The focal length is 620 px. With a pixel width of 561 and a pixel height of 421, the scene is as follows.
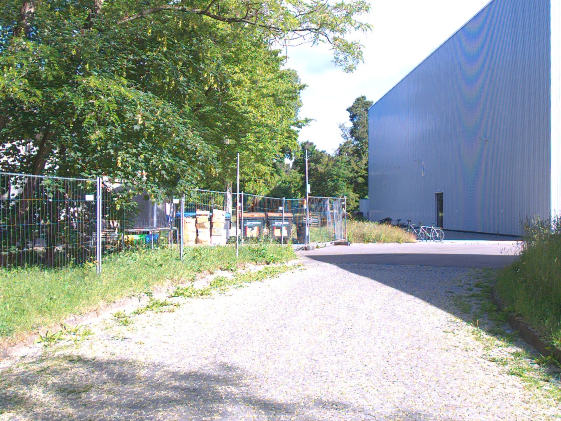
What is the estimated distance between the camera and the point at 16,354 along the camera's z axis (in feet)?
22.5

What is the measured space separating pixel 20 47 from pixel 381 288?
26.6 feet

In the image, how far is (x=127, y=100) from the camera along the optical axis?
13172 millimetres

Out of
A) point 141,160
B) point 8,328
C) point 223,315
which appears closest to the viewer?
point 8,328

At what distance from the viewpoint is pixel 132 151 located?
38.6 feet

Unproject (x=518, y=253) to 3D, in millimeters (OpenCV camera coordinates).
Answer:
(4349, 740, 11225)

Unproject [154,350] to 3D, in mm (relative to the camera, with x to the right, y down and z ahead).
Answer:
(-1362, 1446, 6676)

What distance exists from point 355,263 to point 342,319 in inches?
350

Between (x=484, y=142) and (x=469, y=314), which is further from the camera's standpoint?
(x=484, y=142)

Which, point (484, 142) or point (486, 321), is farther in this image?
point (484, 142)

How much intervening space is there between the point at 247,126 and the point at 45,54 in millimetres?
19051

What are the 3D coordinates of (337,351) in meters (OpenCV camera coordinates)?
(0.61, 1.45, 6.61)

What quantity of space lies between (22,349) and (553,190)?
3027 cm

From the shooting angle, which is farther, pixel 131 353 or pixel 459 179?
pixel 459 179

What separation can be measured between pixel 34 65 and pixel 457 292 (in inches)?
358

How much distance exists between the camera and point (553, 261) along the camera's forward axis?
30.7 ft

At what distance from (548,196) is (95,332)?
29.5 meters

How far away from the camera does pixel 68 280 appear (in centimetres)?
1002

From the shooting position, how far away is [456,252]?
878 inches

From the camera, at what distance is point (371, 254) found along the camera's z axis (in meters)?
21.2

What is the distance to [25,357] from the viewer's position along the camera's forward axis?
21.9 feet

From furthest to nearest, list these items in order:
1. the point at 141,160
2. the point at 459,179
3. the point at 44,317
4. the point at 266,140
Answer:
the point at 459,179 > the point at 266,140 > the point at 141,160 > the point at 44,317

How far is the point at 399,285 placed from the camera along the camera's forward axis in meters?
12.7
